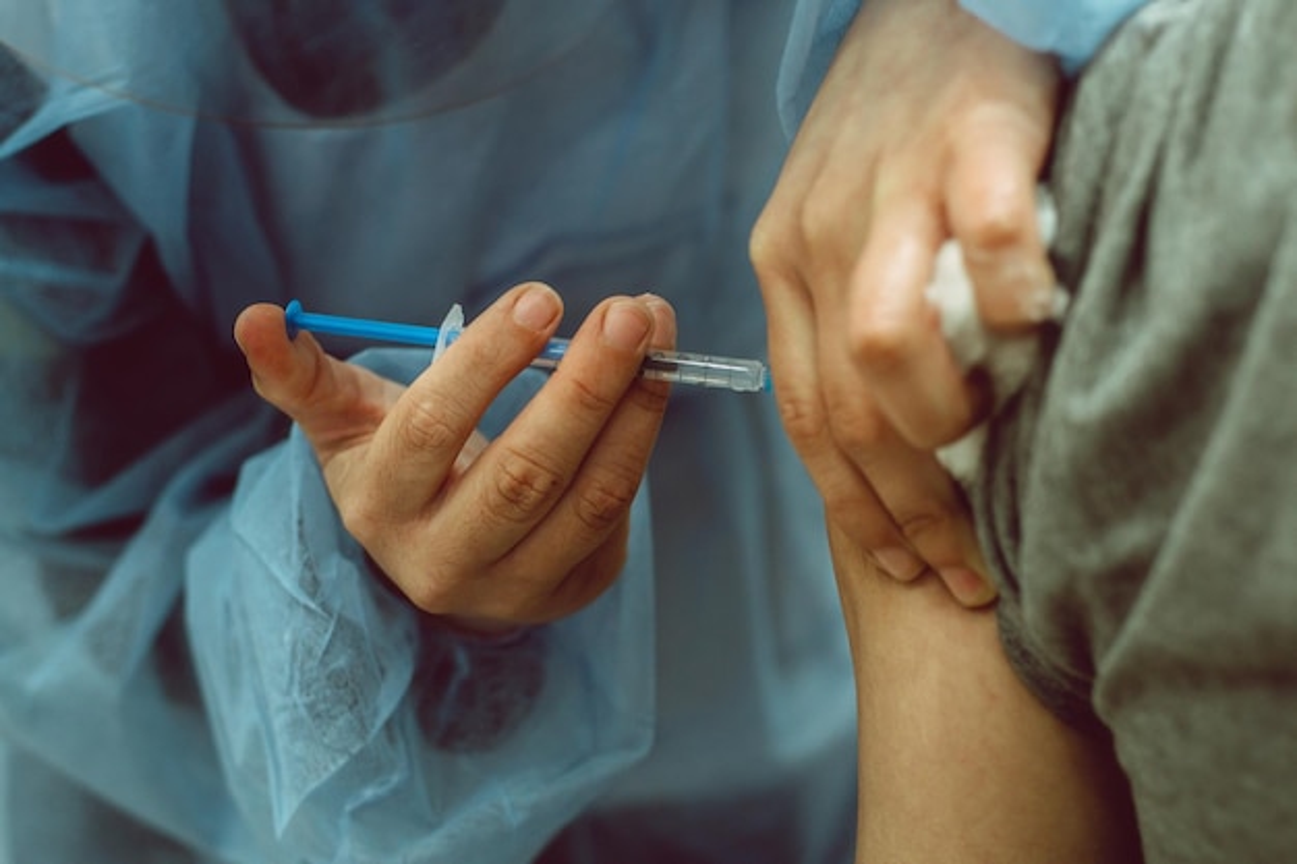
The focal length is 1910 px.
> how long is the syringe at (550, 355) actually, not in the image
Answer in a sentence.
The longest side of the syringe at (550, 355) is approximately 0.130 m.
